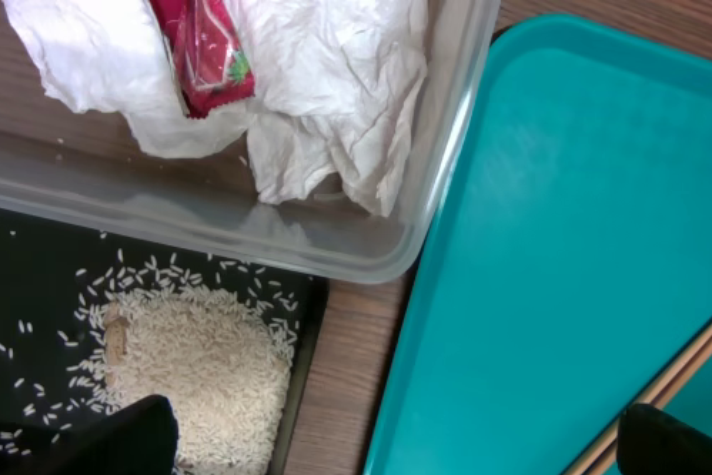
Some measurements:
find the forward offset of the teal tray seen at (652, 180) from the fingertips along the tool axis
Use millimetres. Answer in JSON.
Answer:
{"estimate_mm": 209}
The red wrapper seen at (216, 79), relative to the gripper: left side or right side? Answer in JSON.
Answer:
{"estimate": "left"}
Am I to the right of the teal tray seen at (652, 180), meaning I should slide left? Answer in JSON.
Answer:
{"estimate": false}
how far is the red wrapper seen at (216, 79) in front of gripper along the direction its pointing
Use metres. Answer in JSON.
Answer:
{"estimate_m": 0.163}
